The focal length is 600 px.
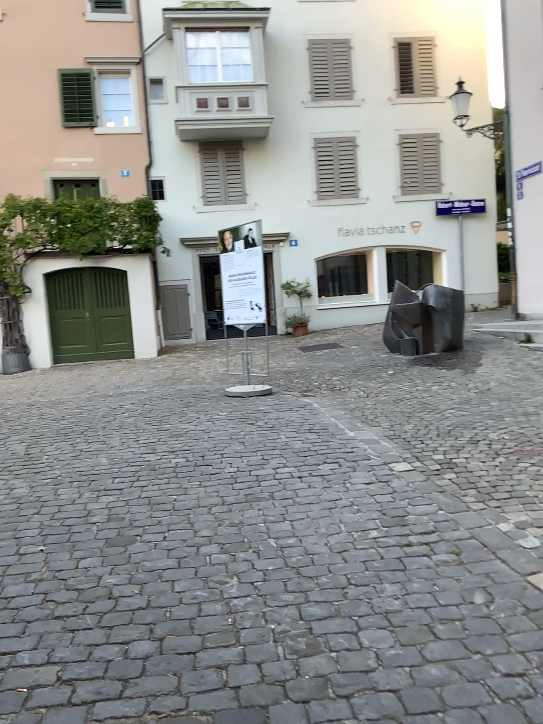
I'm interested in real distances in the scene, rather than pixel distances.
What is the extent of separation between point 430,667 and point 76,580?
5.61 ft

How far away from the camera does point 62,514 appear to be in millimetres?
3814

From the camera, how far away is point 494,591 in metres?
2.62

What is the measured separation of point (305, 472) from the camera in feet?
14.6

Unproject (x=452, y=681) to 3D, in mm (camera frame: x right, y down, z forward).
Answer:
(620, 1115, 2043)

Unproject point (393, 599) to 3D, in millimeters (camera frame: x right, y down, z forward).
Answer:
(530, 1059, 2588)

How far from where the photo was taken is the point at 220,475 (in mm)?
4480

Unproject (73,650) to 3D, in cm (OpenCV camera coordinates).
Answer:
(-76, 115, 233)

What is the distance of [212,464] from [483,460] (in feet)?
6.74

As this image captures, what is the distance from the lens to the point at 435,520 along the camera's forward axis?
11.2 feet

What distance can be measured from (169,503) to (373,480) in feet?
4.59

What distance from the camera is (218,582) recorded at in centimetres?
281

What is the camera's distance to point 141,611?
260cm

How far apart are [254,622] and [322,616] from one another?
0.92 ft

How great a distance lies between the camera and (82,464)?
4887 mm

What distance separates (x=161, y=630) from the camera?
7.99 ft
